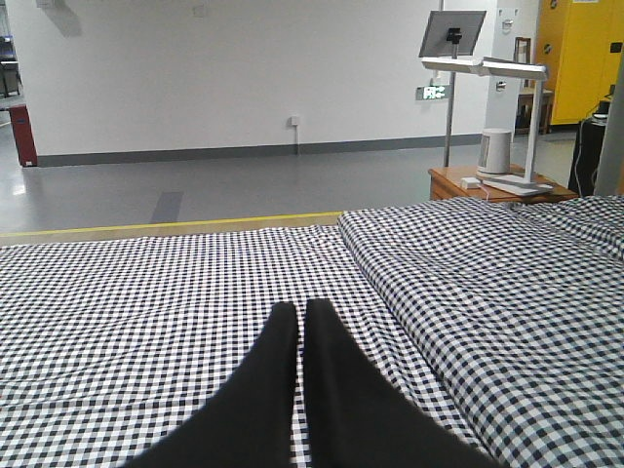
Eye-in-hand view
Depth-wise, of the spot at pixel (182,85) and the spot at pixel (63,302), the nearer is the spot at pixel (63,302).
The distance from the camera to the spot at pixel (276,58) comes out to 4.41 metres.
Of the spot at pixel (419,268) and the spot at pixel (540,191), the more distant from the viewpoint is the spot at pixel (540,191).
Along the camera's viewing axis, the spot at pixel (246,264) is 1.27 metres out.
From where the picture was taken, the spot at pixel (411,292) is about 0.97 metres away.
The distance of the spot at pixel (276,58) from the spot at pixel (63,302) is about 3.70 metres.
